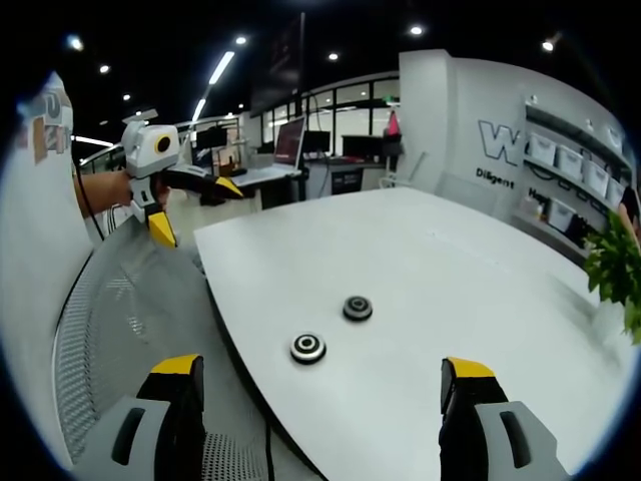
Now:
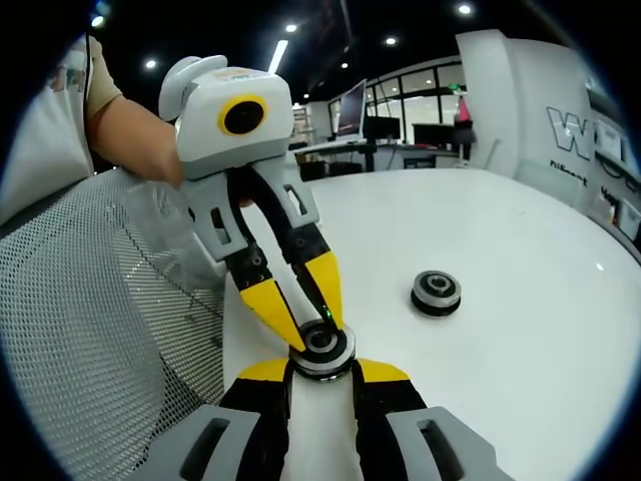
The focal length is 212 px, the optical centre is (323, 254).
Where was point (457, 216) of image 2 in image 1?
[374, 246]
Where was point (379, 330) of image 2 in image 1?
[328, 332]
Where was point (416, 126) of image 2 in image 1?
[345, 138]
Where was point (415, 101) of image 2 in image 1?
[347, 111]
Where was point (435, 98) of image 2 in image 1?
[367, 109]
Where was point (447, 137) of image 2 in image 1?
[375, 149]
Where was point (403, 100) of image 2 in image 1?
[335, 110]
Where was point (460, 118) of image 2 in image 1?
[389, 132]
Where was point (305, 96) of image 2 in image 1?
[240, 106]
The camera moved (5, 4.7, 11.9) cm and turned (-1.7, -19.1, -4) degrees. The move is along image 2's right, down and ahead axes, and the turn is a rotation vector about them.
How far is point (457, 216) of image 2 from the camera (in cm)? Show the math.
Same point in image 1: (374, 246)
Lens distortion: too large to triangulate
Estimated depth ≈ 30.8 cm
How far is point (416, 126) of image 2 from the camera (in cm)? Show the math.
Same point in image 1: (345, 138)
Lens distortion: too large to triangulate
Estimated depth ≈ 262.0 cm
